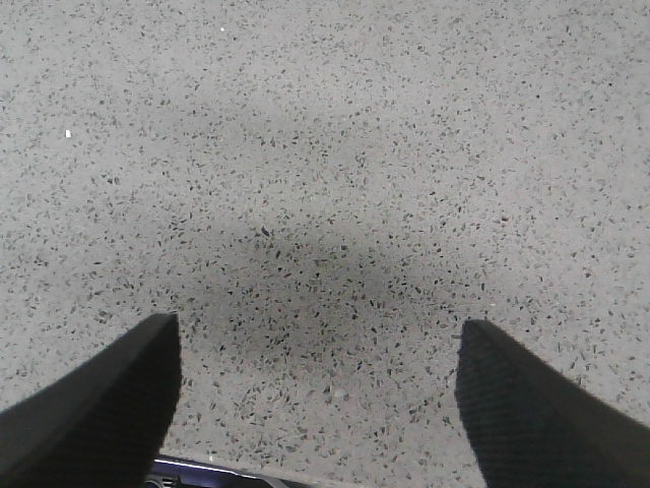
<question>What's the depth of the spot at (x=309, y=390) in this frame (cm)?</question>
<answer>22.3 cm, roughly.</answer>
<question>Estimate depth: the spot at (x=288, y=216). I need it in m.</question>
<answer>That's 0.251 m.</answer>
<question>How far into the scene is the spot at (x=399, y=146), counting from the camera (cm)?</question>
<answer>Close to 26.3 cm.</answer>
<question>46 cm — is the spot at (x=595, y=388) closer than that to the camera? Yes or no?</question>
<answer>Yes</answer>
